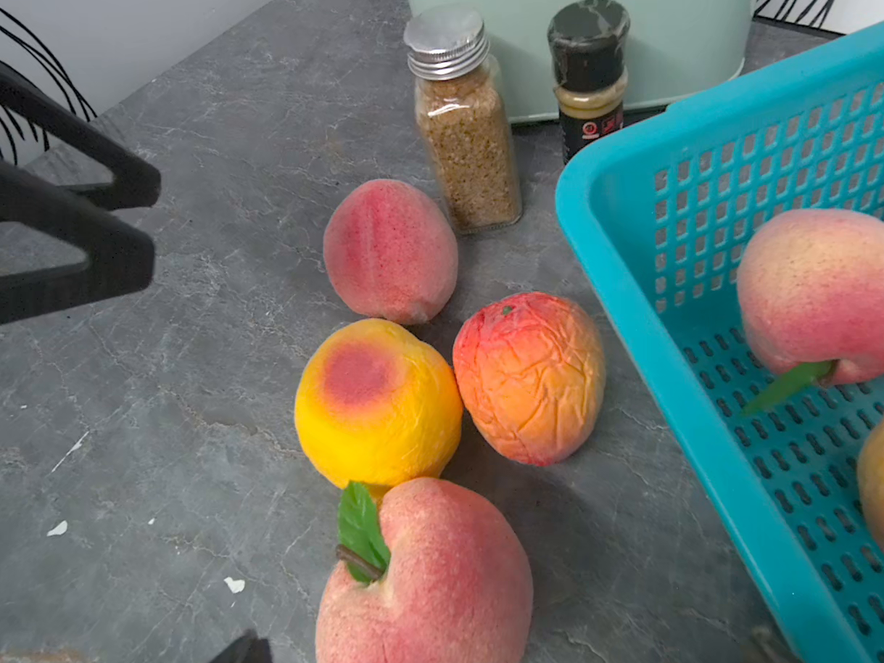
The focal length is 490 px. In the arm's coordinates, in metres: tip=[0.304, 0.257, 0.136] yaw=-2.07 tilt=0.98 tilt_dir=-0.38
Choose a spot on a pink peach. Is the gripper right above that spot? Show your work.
Pink peach: at (831, 275)
Going straight down, the gripper lands at: (558, 614)
Error right in the image ≈ 0.115 m
Error up in the image ≈ 0.108 m
Image right, in the arm's axes = (cos(yaw), sin(yaw)) = (cos(-2.07), sin(-2.07)) = (-0.479, -0.878)
Image up, in the arm's axes = (-sin(yaw), cos(yaw)) = (0.878, -0.479)
Move = error right · image right + error up · image up = 0.115 · (-0.479, -0.878) + 0.108 · (0.878, -0.479) = (0.040, -0.153) m
Goal = tip + move = (0.304, 0.257) + (0.040, -0.153) = (0.344, 0.104) m
Length of the move = √(0.040² + (-0.153)²) = 0.158 m
Lined up (within 0.02 m)? 0.158 ≥ 0.02, so no
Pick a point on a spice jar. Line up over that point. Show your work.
Spice jar: at (463, 124)
Going straight down, the gripper lands at: (558, 614)
Error right in the image ≈ -0.037 m
Error up in the image ≈ 0.216 m
Image right, in the arm's axes = (cos(yaw), sin(yaw)) = (cos(-2.07), sin(-2.07)) = (-0.479, -0.878)
Image up, in the arm's axes = (-sin(yaw), cos(yaw)) = (0.878, -0.479)
Move = error right · image right + error up · image up = -0.037 · (-0.479, -0.878) + 0.216 · (0.878, -0.479) = (0.207, -0.071) m
Goal = tip + move = (0.304, 0.257) + (0.207, -0.071) = (0.511, 0.186) m
Length of the move = √(0.207² + (-0.071)²) = 0.219 m
Lined up already (within 0.02 m)? 0.219 ≥ 0.02, so no
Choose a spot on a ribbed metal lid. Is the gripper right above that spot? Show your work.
Ribbed metal lid: at (444, 36)
Going straight down, the gripper lands at: (558, 614)
Error right in the image ≈ -0.039 m
Error up in the image ≈ 0.233 m
Image right, in the arm's axes = (cos(yaw), sin(yaw)) = (cos(-2.07), sin(-2.07)) = (-0.479, -0.878)
Image up, in the arm's axes = (-sin(yaw), cos(yaw)) = (0.878, -0.479)
Move = error right · image right + error up · image up = -0.039 · (-0.479, -0.878) + 0.233 · (0.878, -0.479) = (0.223, -0.077) m
Goal = tip + move = (0.304, 0.257) + (0.223, -0.077) = (0.527, 0.180) m
Length of the move = √(0.223² + (-0.077)²) = 0.236 m
Lined up (within 0.02 m)? 0.236 ≥ 0.02, so no
